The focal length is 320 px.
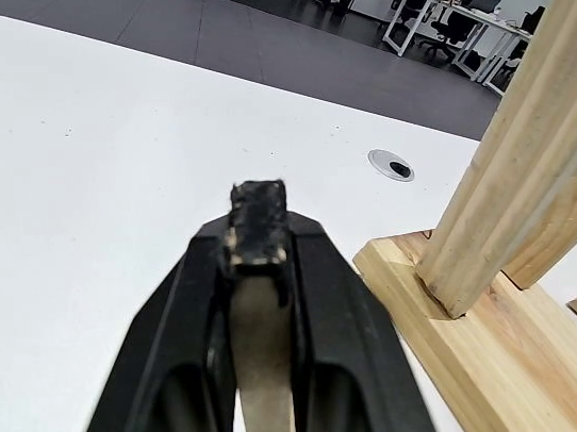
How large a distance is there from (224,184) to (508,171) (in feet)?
0.651

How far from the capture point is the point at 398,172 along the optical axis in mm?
394

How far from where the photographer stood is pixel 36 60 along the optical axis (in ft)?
1.023

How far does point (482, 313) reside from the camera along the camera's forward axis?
22.7cm

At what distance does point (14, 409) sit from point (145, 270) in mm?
83

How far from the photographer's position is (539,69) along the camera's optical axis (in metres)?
0.143

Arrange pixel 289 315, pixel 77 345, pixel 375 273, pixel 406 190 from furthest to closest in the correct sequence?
pixel 406 190
pixel 375 273
pixel 77 345
pixel 289 315

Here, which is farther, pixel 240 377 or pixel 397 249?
pixel 397 249

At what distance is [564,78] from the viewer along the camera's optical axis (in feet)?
0.449

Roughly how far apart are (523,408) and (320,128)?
13.07 inches

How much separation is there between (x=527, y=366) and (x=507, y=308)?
0.154ft

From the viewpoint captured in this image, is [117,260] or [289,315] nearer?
[289,315]

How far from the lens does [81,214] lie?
206 mm

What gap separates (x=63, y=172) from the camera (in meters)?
0.225

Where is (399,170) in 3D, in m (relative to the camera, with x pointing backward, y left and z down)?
(-0.400, -0.138, -0.056)

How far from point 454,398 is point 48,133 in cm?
33.5

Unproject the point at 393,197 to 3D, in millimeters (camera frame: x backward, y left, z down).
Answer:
(-350, -114, -20)

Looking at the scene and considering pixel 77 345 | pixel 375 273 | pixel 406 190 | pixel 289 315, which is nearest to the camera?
pixel 289 315

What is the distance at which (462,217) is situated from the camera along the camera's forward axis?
0.191 meters

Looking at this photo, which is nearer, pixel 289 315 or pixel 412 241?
pixel 289 315

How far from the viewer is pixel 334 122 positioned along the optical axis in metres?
0.439

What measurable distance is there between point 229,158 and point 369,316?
0.865ft

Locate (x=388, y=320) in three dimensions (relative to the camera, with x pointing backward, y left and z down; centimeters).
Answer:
(-6.2, -1.9, 2.0)
